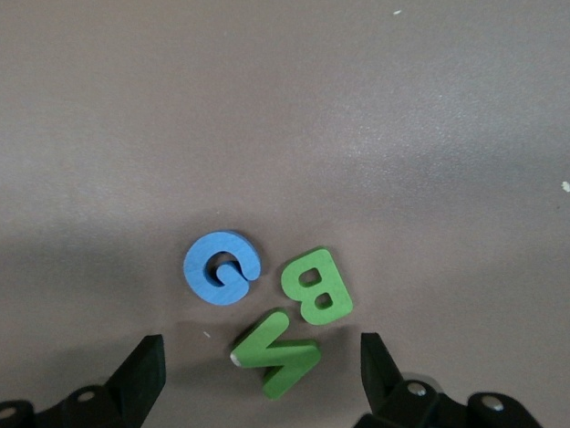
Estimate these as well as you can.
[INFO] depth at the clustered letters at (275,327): 152 mm
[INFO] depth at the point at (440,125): 156 mm
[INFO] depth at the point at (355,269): 159 mm
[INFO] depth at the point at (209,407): 162 mm
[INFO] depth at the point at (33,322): 160 mm
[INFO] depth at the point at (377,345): 133 mm
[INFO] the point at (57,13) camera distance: 154 mm
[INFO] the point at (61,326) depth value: 160 mm
